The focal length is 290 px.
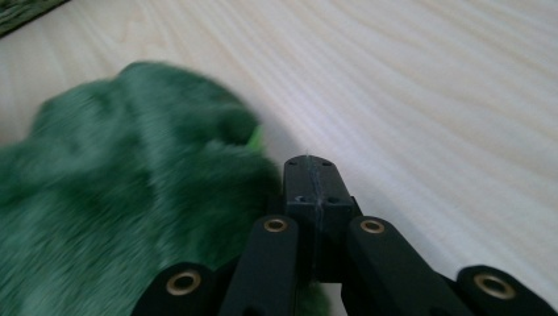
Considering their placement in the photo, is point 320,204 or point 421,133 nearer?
point 320,204

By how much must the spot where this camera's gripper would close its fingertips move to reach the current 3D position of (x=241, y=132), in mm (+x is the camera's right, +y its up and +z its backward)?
(-26, 21, -20)

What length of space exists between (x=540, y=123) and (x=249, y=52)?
0.525 ft

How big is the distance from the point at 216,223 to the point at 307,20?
0.151 m

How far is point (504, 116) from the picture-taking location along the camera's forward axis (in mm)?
139

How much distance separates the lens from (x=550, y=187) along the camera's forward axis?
123 mm

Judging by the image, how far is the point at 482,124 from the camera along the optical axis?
5.47 inches

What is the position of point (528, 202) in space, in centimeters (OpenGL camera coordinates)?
(10.8, -1.9, -12.2)

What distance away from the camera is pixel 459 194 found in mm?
128

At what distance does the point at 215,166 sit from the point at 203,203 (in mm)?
14

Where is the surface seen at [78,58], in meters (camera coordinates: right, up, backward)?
(-0.150, 0.075, -0.213)

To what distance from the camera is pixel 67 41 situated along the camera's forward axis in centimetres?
22.4

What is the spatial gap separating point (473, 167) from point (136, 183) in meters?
0.144

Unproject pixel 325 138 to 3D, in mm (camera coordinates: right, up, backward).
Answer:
(25, 11, -151)

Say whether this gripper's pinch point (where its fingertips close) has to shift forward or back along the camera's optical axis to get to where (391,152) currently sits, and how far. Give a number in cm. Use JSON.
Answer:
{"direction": "forward", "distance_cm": 2.9}

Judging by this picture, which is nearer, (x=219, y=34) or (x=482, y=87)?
(x=482, y=87)

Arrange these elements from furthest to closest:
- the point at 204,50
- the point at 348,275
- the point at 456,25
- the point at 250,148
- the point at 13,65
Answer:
1. the point at 13,65
2. the point at 204,50
3. the point at 456,25
4. the point at 250,148
5. the point at 348,275

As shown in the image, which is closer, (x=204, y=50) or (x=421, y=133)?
(x=421, y=133)

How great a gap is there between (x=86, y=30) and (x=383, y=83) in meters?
0.229

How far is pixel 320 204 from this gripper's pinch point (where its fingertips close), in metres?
0.034

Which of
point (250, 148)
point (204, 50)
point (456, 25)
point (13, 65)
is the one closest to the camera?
point (250, 148)

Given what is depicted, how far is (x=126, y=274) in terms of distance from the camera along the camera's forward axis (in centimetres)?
8.4

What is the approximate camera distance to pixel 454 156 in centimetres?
13.5

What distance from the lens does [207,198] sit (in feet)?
0.313

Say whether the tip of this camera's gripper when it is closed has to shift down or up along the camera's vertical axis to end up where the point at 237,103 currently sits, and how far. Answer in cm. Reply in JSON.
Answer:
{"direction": "up", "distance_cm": 3.9}

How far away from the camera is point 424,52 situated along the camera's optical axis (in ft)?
0.529

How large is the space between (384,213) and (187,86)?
11.1cm
